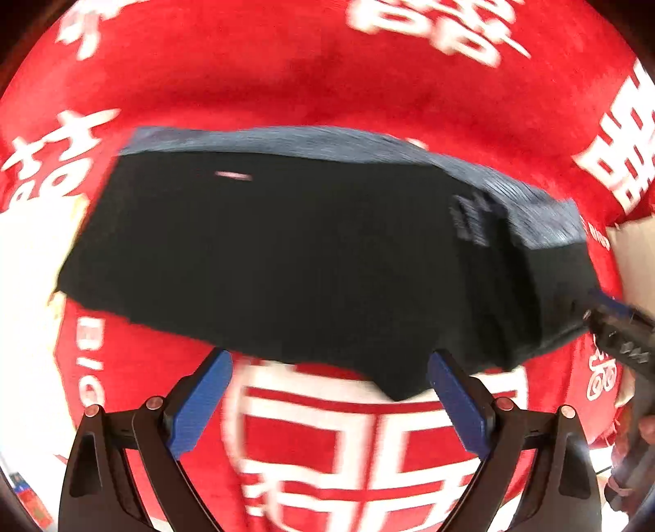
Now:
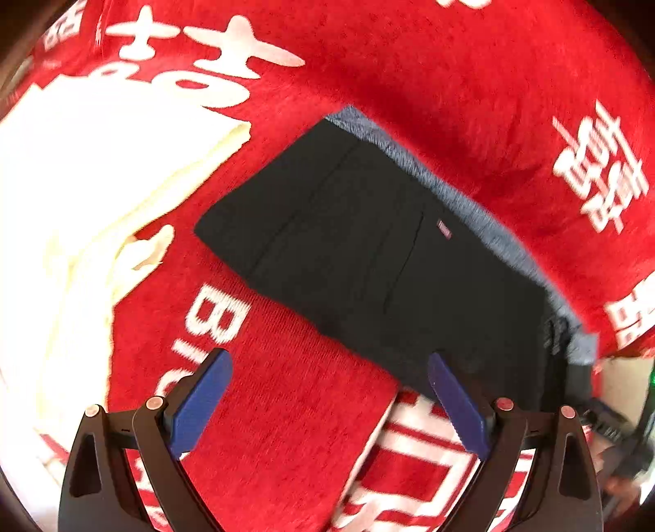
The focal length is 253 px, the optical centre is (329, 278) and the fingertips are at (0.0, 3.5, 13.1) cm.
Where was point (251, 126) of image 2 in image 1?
[90, 189]
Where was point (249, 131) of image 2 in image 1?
[86, 197]
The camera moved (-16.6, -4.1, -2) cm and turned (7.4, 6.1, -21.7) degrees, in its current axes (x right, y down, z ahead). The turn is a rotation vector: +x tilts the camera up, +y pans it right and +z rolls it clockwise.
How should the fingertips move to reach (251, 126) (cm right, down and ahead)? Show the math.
In image 1: (90, 189)
Lens distortion: too large to triangulate
Depth by eye: about 17.8 cm
Right of the camera: about -6.6 cm
Down from the camera: about -12.8 cm
From the fingertips = (right, down, depth) - fingertips = (-6.6, -12.8, 17.8) - (0.0, 3.5, 13.1) = (-6.6, -16.3, 4.7) cm
Between the fingers? no
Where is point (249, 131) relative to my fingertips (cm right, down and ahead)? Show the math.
In image 1: (86, 197)
Lens distortion: too large to triangulate
Depth by eye: about 16.7 cm
Right of the camera: about -6.4 cm
Down from the camera: about -11.5 cm
From the fingertips = (right, down, depth) - fingertips = (-6.4, -11.5, 16.7) - (0.0, 3.5, 13.1) = (-6.4, -15.0, 3.6) cm
Between the fingers? no
